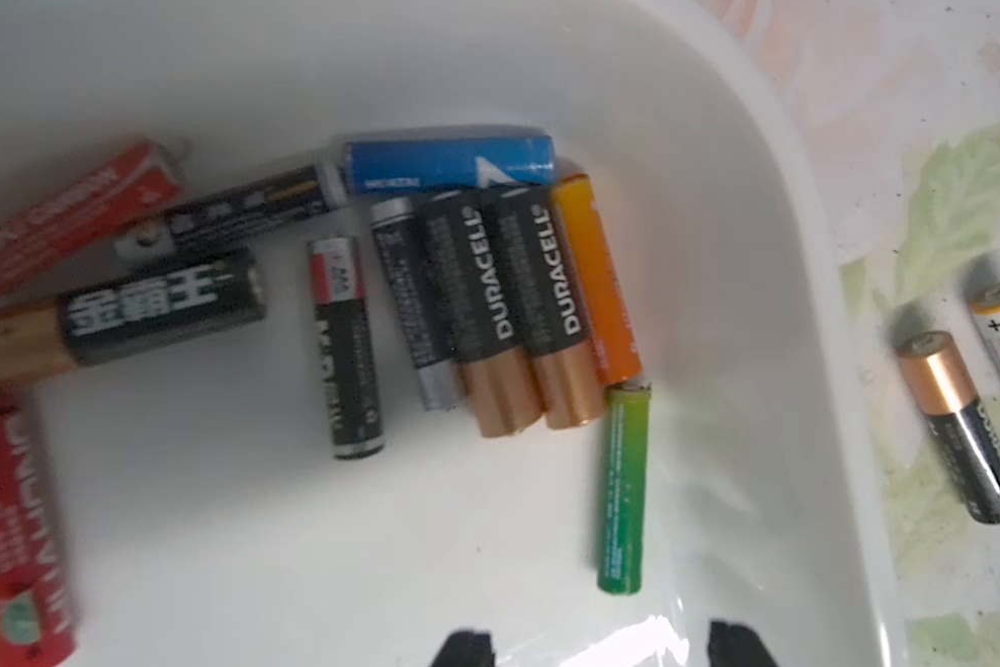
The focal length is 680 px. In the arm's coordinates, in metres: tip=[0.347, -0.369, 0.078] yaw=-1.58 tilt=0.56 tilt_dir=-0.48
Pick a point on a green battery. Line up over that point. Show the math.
Green battery: pixel (623, 502)
Where the gripper would land: (531, 496)
Error right in the picture ≈ 0.020 m
Error up in the picture ≈ -0.001 m
Picture right, in the arm's axes = (cos(yaw), sin(yaw)) = (cos(-1.58), sin(-1.58)) = (-0.009, -1.000)
Picture up, in the arm's axes = (-sin(yaw), cos(yaw)) = (1.000, -0.009)
Move = error right × picture right + error up × picture up = 0.020 × (-0.009, -1.000) + (-0.001) × (1.000, -0.009) = (-0.001, -0.020) m
Goal = tip + move = (0.347, -0.369) + (-0.001, -0.020) = (0.346, -0.389) m
Distance to move = √((-0.001)² + (-0.020)²) = 0.02002 m
Lined up already (within 0.02 m)? 0.02002 ≥ 0.02, so no
